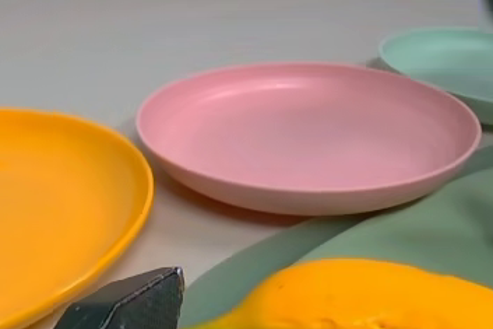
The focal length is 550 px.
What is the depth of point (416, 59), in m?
0.471
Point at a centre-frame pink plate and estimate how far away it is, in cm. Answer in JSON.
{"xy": [282, 137], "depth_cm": 33.5}
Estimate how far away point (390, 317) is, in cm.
16.8
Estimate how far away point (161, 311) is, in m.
0.091
